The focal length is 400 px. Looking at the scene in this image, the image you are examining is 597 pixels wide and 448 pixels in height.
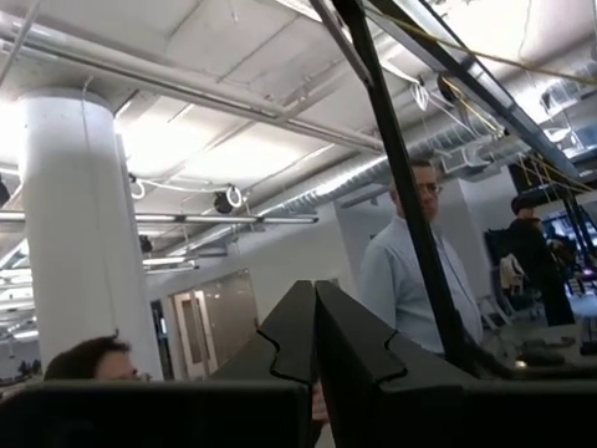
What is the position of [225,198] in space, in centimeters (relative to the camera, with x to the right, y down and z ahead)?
(-95.1, -33.0, 520.2)

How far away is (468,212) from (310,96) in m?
2.967

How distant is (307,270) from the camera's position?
549.3 cm

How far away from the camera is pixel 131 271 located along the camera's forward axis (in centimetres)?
269.4

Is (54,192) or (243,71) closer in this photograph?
(54,192)

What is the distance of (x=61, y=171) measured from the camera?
258.3cm

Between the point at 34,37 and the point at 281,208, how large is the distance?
12.282ft

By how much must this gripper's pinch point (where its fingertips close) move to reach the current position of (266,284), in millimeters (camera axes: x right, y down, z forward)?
(-444, 799, 5355)

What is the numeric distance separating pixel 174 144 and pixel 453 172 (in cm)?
358.6

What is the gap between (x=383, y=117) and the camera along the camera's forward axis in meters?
0.867

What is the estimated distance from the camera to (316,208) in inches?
224.33

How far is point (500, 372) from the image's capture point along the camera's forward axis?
761mm

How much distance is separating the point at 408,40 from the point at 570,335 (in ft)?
4.609

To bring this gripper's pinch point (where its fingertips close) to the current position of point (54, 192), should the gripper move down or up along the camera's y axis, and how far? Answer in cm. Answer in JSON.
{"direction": "up", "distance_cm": 22.6}

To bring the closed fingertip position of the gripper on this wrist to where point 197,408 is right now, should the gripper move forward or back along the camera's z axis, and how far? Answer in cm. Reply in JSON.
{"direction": "back", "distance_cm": 7.5}

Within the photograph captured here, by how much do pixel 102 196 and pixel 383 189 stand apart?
13.220 ft

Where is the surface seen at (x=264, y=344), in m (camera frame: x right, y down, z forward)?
(-0.006, 0.021, 0.070)

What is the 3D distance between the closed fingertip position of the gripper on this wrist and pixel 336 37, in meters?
0.809

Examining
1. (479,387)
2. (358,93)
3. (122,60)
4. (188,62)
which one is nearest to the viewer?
(479,387)

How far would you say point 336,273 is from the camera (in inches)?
215.14

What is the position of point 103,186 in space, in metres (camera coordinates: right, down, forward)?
(-1.344, -0.262, 2.713)

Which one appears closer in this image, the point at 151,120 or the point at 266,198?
the point at 151,120

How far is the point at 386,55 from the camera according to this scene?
3272 mm

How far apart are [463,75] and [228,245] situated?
393.6cm

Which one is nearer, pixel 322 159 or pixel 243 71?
pixel 243 71

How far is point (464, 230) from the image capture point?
17.079 ft

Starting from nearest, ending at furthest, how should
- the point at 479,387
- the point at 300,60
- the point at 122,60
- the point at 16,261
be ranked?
1. the point at 479,387
2. the point at 122,60
3. the point at 300,60
4. the point at 16,261
